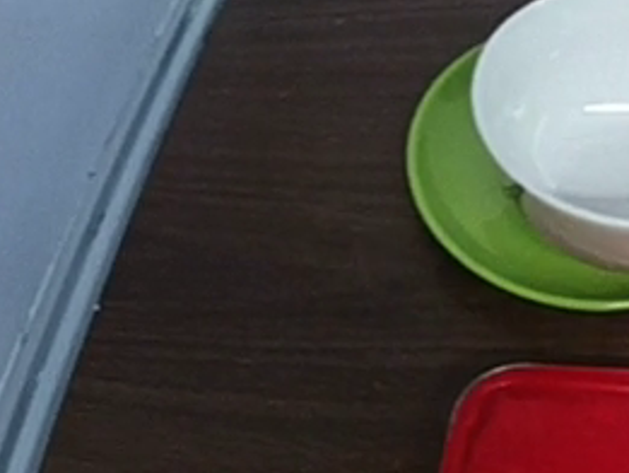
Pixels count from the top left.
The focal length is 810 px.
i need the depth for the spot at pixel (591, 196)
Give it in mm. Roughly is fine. The z-distance from the camera to the spot at pixel (591, 196) is 299 mm.
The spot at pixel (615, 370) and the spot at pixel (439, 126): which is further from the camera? Checking the spot at pixel (615, 370) against the spot at pixel (439, 126), the farther from the camera turns out to be the spot at pixel (439, 126).
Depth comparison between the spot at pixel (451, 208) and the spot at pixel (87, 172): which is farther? In terms of distance to the camera, between the spot at pixel (451, 208) and the spot at pixel (87, 172) the larger belongs to the spot at pixel (87, 172).
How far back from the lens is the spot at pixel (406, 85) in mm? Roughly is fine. The depth of the spot at pixel (406, 85) is 375 mm.
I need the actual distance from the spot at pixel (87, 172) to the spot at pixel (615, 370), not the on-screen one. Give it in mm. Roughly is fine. The distance of the spot at pixel (87, 172) from the spot at pixel (615, 370) is about 282 mm.
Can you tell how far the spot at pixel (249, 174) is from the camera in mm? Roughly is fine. Seen from the camera, the spot at pixel (249, 174) lies at a depth of 362 mm.
